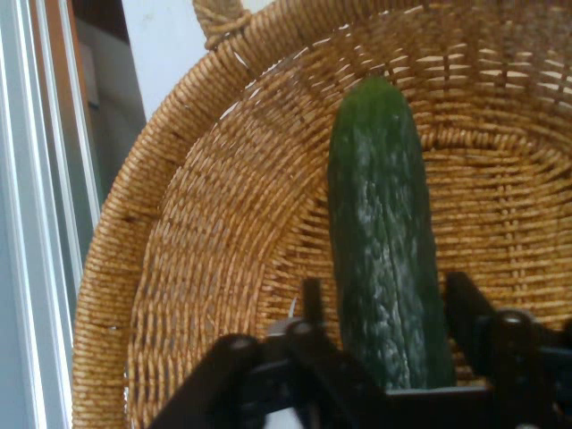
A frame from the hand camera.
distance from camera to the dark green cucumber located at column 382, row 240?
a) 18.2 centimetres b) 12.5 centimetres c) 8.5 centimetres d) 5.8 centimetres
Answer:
a) 18.2 centimetres
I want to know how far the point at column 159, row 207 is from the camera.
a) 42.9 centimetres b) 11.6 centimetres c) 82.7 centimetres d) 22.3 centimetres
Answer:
d) 22.3 centimetres
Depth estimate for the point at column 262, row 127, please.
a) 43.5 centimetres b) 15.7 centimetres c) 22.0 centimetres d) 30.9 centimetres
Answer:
c) 22.0 centimetres
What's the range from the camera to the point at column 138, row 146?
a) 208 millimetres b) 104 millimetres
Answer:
a) 208 millimetres
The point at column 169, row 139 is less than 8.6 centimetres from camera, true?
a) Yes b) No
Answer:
b) No
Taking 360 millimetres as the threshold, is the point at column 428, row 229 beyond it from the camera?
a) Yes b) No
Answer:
b) No
